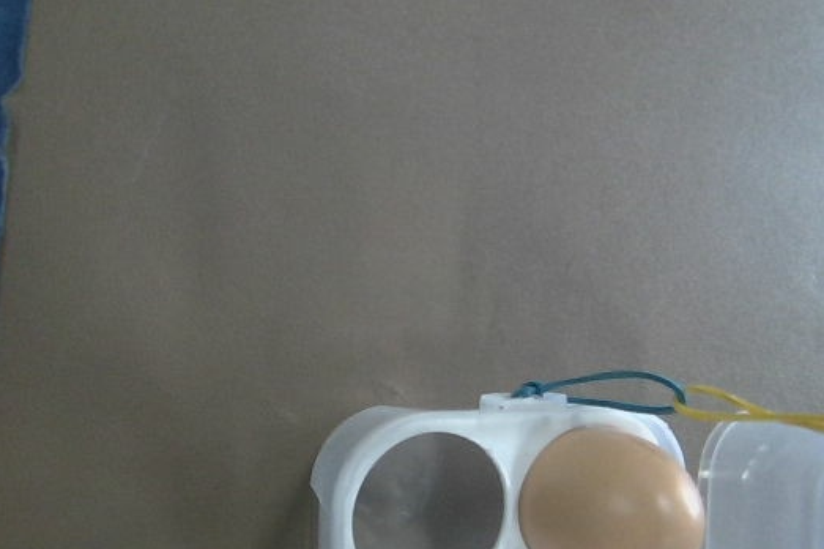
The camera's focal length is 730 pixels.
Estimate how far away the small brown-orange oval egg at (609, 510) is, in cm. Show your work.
Physical span ≈ 4.4 cm
Edges: (520, 510), (701, 510)
Span in pixels = 701 - 520 = 181 px
Distance = focal length × physical span / span in pixels = 730 × 4.4 / 181 = 17.7 cm
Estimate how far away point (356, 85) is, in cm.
20.5
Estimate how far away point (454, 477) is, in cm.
21.6
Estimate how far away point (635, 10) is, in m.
0.238
